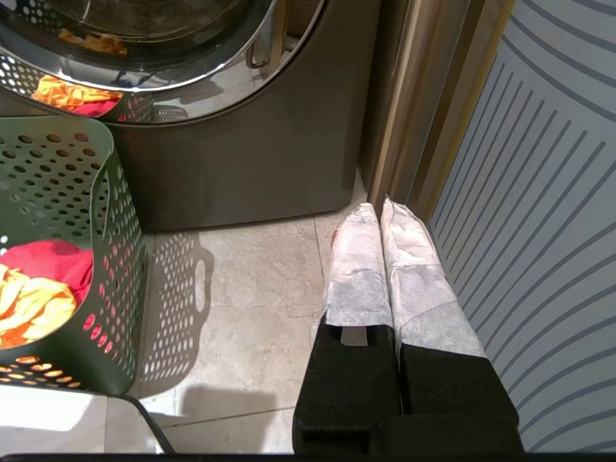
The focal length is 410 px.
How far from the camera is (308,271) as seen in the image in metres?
0.857

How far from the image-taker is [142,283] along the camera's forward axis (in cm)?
78.9

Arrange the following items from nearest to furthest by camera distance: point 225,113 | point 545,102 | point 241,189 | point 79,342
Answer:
1. point 545,102
2. point 79,342
3. point 225,113
4. point 241,189

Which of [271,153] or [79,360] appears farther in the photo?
[271,153]

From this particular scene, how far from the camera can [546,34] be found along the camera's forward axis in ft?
0.646

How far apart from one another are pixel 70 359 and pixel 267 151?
427 millimetres

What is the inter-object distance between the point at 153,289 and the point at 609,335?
79.2 centimetres

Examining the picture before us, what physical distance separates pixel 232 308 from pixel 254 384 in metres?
0.152

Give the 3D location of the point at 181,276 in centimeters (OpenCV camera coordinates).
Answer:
(-24.8, 9.0, 84.8)

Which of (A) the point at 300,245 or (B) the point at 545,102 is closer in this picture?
(B) the point at 545,102

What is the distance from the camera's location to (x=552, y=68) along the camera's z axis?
193mm

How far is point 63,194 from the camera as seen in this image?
75.9 cm

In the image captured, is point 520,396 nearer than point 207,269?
Yes

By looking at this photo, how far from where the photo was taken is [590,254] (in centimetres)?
17.7

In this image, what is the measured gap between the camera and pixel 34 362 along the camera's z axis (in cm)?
49.8

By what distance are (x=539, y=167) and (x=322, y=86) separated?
497mm

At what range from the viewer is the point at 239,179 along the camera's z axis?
31.35 inches

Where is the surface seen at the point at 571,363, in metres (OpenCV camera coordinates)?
(0.132, 0.066, 0.196)

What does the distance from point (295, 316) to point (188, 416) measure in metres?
0.246

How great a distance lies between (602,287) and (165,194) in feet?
2.467

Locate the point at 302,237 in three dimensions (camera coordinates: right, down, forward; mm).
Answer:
(-10, 12, 906)

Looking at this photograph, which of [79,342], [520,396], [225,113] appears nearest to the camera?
[520,396]

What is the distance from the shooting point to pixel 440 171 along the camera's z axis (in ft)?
1.073
